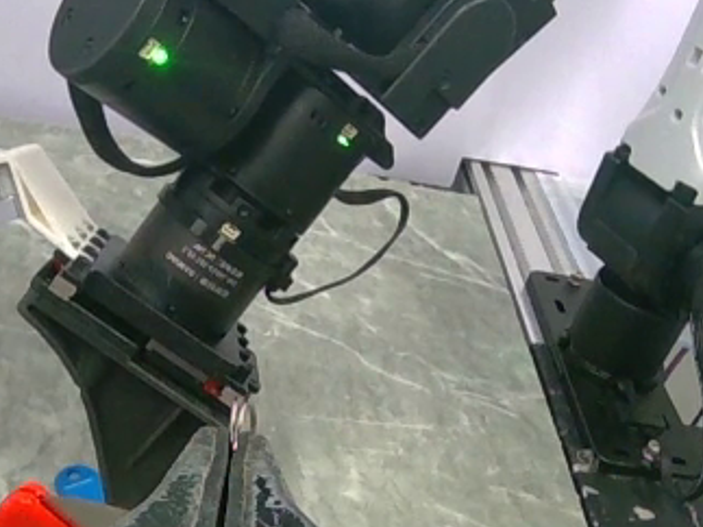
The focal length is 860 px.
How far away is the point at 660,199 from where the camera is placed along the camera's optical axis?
0.491 metres

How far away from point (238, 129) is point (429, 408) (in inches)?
10.28

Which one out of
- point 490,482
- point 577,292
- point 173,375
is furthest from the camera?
point 577,292

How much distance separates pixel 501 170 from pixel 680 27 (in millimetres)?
186

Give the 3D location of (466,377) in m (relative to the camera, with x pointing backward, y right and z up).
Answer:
(-0.547, 0.072, -0.073)

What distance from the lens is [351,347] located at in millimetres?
546

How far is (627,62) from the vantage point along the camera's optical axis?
2.584 ft

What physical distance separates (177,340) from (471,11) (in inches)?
6.29

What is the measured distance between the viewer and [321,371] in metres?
0.520

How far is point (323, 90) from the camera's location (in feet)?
1.023

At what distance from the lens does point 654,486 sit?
0.501 meters

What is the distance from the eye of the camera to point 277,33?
0.986 ft

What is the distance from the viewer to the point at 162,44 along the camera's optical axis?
27.8 centimetres

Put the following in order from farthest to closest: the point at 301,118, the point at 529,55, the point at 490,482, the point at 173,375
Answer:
the point at 529,55, the point at 490,482, the point at 173,375, the point at 301,118

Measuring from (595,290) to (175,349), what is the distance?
0.314m

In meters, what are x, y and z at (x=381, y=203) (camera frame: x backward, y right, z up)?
(-0.721, 0.024, 0.048)

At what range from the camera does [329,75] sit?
1.041 ft

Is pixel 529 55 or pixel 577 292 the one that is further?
pixel 529 55

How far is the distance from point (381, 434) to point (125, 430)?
7.22 inches

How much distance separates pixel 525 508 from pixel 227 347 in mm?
212

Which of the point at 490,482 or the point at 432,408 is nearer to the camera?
the point at 490,482

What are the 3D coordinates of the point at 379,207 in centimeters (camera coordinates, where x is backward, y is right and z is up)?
(-71.3, 2.2, 4.4)
